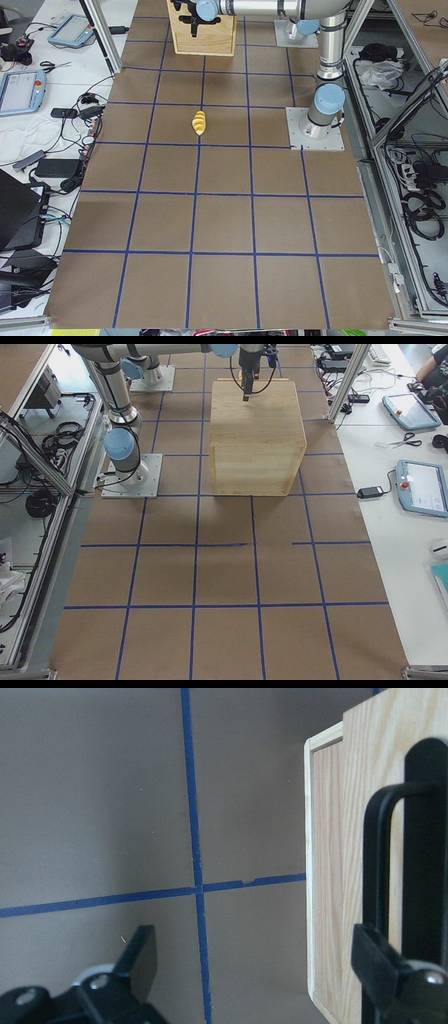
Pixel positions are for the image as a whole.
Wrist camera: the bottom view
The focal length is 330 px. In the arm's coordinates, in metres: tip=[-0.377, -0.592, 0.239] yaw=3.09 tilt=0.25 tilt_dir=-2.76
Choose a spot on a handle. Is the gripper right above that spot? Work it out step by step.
Handle: pixel (426, 842)
Where the gripper would land: (199, 869)
Error right in the image ≈ 0.097 m
Error up in the image ≈ 0.042 m
Image right, in the arm's axes = (cos(yaw), sin(yaw)) = (cos(3.09), sin(3.09)) = (-0.999, 0.052)
Image up, in the arm's axes = (-sin(yaw), cos(yaw)) = (-0.052, -0.999)
Move = error right × image right + error up × image up = 0.097 × (-0.999, 0.052) + 0.042 × (-0.052, -0.999) = (-0.099, -0.037) m
Target = tip + move = (-0.377, -0.592) + (-0.099, -0.037) = (-0.476, -0.629) m
Length of the move = √((-0.099)² + (-0.037)²) = 0.106 m
Lined up (within 0.02 m)? 0.106 ≥ 0.02, so no
